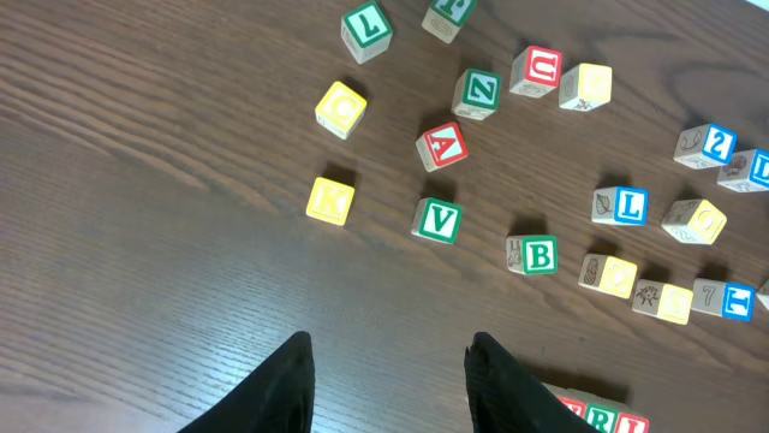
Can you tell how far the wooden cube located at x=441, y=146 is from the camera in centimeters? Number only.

30.6

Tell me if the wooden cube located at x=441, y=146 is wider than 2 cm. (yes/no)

yes

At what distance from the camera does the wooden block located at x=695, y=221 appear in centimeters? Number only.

33.6

